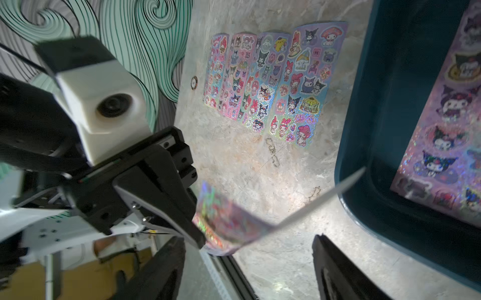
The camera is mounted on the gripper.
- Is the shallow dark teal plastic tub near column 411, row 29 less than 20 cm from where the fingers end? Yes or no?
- no
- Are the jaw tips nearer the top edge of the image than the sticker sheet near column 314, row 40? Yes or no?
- no
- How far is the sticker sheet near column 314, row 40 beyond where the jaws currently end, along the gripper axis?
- 8.8 in
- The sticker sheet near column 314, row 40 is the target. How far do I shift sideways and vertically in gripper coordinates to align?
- right 3.9 in and up 4.3 in
